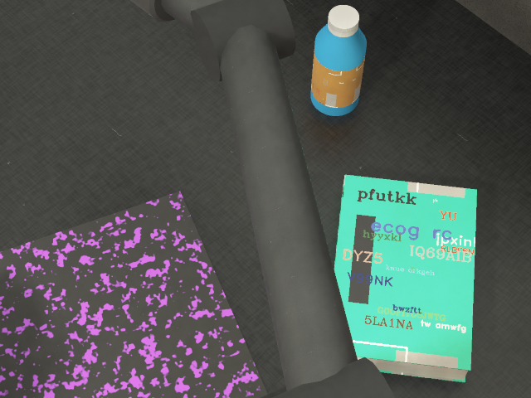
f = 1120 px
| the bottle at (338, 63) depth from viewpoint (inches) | 43.3 |
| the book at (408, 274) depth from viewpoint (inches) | 41.4 |
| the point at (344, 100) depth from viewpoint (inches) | 45.6 |
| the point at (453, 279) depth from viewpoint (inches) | 41.3 |
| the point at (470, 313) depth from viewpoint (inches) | 40.6 |
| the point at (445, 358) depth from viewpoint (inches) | 39.7 |
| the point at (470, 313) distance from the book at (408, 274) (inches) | 2.7 |
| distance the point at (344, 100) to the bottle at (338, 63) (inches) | 2.6 |
